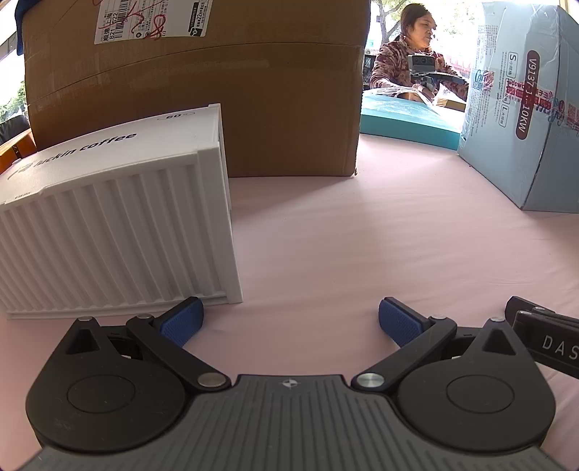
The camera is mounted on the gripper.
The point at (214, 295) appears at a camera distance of 15.4 cm.
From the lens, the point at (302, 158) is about 27.9 cm away.
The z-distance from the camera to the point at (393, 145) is 39.2 cm.
